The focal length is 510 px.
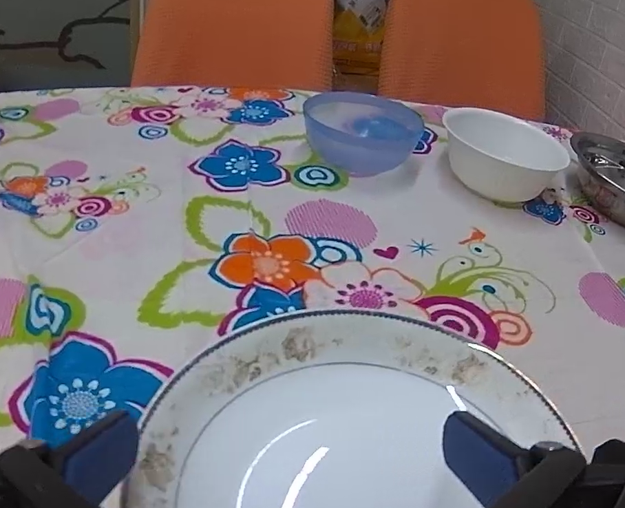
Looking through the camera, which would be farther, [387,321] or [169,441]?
[387,321]

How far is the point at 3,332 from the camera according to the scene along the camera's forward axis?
0.778 feet

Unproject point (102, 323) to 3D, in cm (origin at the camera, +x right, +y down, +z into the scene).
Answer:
(-11.1, 3.5, 25.4)

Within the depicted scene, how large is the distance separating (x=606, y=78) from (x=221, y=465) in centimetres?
112.9

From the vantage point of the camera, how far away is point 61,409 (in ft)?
0.684

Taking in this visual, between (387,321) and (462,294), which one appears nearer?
(387,321)

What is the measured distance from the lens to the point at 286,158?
16.58 inches

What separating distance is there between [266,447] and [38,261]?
192 mm

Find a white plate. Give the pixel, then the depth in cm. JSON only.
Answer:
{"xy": [340, 440], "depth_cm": 20.1}

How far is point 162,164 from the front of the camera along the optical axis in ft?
1.292

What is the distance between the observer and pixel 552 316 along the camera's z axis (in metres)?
0.302

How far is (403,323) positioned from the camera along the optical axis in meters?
0.226

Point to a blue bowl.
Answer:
(364, 133)

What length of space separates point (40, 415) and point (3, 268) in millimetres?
120

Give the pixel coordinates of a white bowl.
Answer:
(505, 160)

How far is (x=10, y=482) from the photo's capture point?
0.246 feet

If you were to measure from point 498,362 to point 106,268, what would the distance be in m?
0.222

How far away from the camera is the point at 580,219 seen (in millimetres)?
412

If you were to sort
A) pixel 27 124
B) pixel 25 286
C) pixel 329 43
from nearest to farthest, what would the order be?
pixel 25 286 < pixel 27 124 < pixel 329 43

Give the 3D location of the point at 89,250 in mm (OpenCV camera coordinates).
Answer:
(-140, -4, 300)
